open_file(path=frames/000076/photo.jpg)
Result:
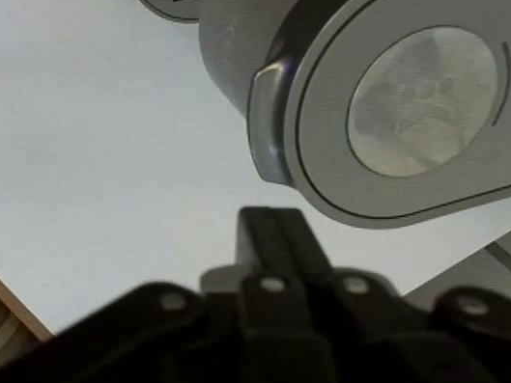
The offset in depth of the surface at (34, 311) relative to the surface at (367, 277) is fifty-two centimetres.
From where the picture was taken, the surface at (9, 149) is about fifty-six centimetres away.
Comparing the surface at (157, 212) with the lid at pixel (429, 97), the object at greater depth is the surface at (157, 212).
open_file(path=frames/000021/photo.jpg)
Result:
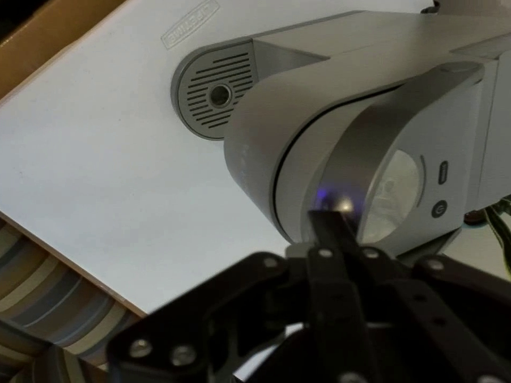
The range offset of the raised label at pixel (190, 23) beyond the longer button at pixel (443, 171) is twenty-one centimetres.
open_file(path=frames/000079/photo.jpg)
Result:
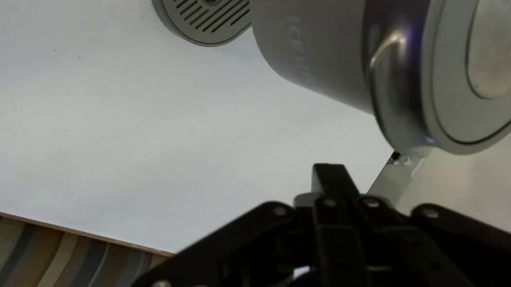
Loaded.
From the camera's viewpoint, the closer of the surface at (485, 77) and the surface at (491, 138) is the surface at (485, 77).
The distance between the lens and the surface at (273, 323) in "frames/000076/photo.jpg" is twelve centimetres.
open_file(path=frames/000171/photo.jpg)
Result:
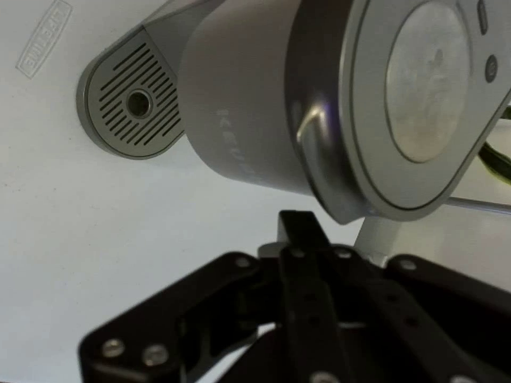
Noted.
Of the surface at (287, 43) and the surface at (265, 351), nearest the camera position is the surface at (265, 351).
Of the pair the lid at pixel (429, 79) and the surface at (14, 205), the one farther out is the surface at (14, 205).
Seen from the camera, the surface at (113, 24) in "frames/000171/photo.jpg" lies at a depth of thirty-eight centimetres.
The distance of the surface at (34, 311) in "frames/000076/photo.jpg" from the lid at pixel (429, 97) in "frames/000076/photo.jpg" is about forty-nine centimetres.
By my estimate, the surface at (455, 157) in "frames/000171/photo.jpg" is eighteen centimetres from the camera.
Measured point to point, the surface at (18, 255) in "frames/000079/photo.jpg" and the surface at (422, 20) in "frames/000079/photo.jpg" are fifty-one centimetres apart.
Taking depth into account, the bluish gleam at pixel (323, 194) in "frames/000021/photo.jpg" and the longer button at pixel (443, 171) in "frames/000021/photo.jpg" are ten centimetres apart.
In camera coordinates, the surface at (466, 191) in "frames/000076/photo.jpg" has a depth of thirty-one centimetres.
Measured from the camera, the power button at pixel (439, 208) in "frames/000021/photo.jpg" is twenty-five centimetres away.
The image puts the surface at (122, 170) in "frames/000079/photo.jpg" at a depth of forty-one centimetres.
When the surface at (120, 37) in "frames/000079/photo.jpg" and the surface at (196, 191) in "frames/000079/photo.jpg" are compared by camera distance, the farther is the surface at (196, 191) in "frames/000079/photo.jpg".
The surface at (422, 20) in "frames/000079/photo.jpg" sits eleven centimetres from the camera.
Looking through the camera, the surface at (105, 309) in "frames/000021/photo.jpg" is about sixty-four centimetres away.
